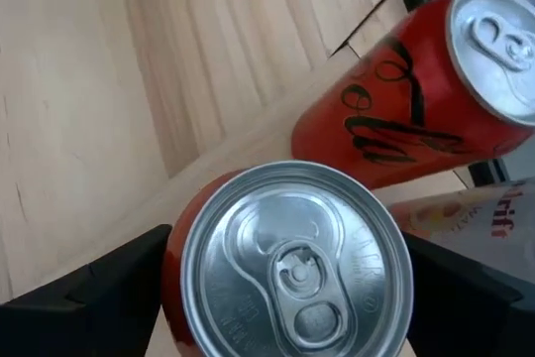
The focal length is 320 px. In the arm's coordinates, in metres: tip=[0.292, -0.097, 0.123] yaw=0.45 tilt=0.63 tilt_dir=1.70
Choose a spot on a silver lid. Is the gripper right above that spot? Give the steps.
Silver lid: at (297, 274)
Spot straight below the gripper: (276, 235)
Error right in the image ≈ -0.006 m (as if seen from straight overhead; perspective puts the point's pixel right of the landing spot)
Error up in the image ≈ -0.012 m
Image right, in the arm's axes = (cos(yaw), sin(yaw)) = (cos(0.45), sin(0.45)) = (0.900, 0.435)
Image up, in the arm's axes = (-sin(yaw), cos(yaw)) = (-0.435, 0.900)
Move = error right × image right + error up × image up = -0.006 × (0.900, 0.435) + (-0.012) × (-0.435, 0.900) = (0.000, -0.013) m
New position = tip + move = (0.292, -0.097) + (0.000, -0.013) = (0.292, -0.110) m
Distance to move = √(0.000² + (-0.013)²) = 0.013 m
Lined up (within 0.02 m)? 0.013 < 0.02, so yes
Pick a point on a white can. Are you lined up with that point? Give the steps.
White can: at (497, 223)
Spot straight below the gripper: (276, 235)
Error right in the image ≈ 0.096 m
Error up in the image ≈ 0.006 m
Image right, in the arm's axes = (cos(yaw), sin(yaw)) = (cos(0.45), sin(0.45)) = (0.900, 0.435)
Image up, in the arm's axes = (-sin(yaw), cos(yaw)) = (-0.435, 0.900)
Move = error right × image right + error up × image up = 0.096 × (0.900, 0.435) + 0.006 × (-0.435, 0.900) = (0.084, 0.047) m
New position = tip + move = (0.292, -0.097) + (0.084, 0.047) = (0.376, -0.050) m
Distance to move = √(0.084² + 0.047²) = 0.096 m
Lined up (within 0.02 m)? 0.096 ≥ 0.02, so no
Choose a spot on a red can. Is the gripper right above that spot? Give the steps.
Red can: at (449, 94)
Spot straight below the gripper: (276, 235)
Error right in the image ≈ 0.050 m
Error up in the image ≈ 0.043 m
Image right, in the arm's axes = (cos(yaw), sin(yaw)) = (cos(0.45), sin(0.45)) = (0.900, 0.435)
Image up, in the arm's axes = (-sin(yaw), cos(yaw)) = (-0.435, 0.900)
Move = error right × image right + error up × image up = 0.050 × (0.900, 0.435) + 0.043 × (-0.435, 0.900) = (0.026, 0.060) m
New position = tip + move = (0.292, -0.097) + (0.026, 0.060) = (0.318, -0.037) m
Distance to move = √(0.026² + 0.060²) = 0.065 m
Lined up (within 0.02 m)? 0.065 ≥ 0.02, so no
